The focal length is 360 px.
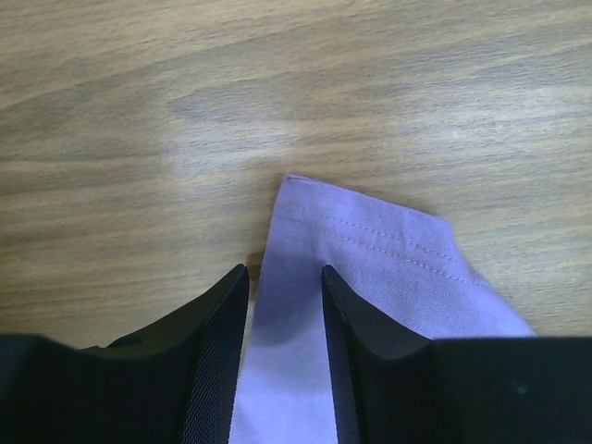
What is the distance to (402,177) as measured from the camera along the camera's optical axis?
14.1 cm

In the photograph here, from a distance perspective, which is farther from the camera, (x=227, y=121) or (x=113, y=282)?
(x=113, y=282)

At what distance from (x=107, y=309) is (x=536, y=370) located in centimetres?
17.2

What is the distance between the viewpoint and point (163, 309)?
162 mm

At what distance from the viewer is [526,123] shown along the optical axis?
0.436 ft

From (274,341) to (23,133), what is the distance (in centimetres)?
13.4

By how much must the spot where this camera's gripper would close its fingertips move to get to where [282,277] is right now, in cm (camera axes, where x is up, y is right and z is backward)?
(-0.2, 0.0, -0.2)

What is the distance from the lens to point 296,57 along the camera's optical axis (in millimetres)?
131

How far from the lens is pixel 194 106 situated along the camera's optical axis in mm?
137

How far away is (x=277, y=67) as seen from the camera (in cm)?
13.2

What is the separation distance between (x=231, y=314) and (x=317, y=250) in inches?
1.92

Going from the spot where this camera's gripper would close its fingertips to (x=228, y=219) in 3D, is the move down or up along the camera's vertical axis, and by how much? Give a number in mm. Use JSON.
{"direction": "up", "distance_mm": 22}

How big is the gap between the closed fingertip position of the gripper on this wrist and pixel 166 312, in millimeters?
58

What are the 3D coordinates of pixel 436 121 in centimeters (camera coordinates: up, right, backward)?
(3.9, 5.1, -13.4)

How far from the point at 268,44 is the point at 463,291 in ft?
0.397

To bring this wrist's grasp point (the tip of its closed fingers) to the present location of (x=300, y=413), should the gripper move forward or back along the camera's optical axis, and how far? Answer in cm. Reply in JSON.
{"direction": "forward", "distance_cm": 2.2}

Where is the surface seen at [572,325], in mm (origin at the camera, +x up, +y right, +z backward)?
(-42, 118, -154)

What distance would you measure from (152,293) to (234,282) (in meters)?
0.061

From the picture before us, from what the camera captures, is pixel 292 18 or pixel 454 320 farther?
pixel 454 320

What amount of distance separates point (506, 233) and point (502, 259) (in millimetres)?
11

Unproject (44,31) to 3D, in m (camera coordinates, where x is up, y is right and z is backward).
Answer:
(0.072, -0.094, -0.133)

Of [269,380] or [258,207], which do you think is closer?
[258,207]

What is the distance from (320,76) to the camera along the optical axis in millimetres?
132

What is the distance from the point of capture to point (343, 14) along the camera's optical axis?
0.414 ft

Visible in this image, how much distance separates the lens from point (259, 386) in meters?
0.169
